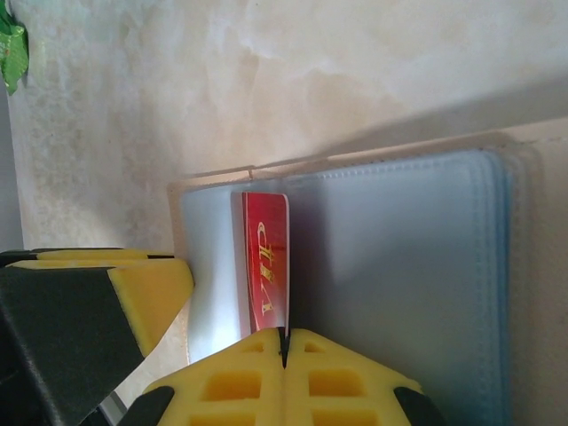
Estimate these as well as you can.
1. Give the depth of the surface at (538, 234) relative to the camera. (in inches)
Roughly 2.8 inches
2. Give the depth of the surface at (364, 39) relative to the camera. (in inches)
Roughly 3.6 inches
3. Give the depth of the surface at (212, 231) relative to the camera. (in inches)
Roughly 5.8 inches
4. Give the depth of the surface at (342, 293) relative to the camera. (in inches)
Roughly 4.0 inches
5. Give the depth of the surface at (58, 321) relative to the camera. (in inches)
Roughly 4.5 inches
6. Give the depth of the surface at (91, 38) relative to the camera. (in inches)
Roughly 8.7 inches
